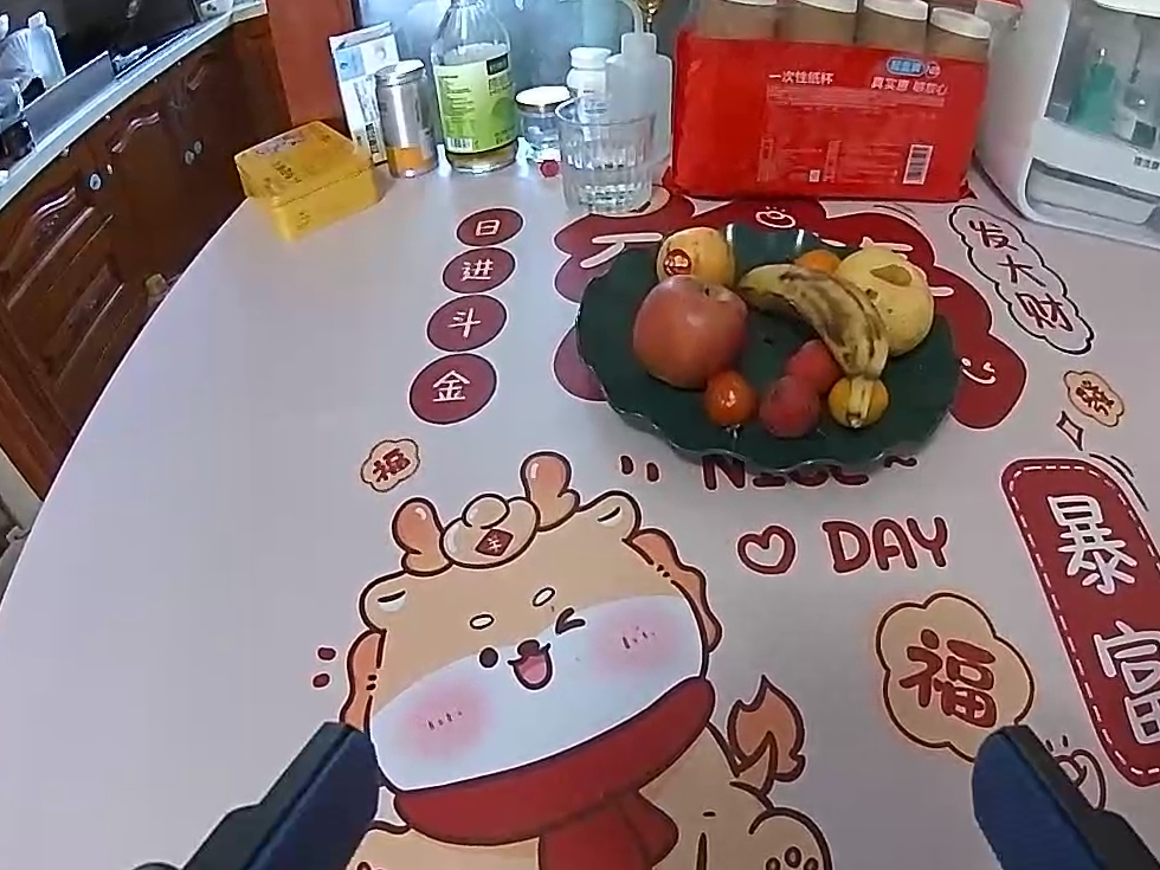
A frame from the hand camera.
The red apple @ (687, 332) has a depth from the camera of 388 mm.
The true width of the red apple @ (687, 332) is 62 mm.
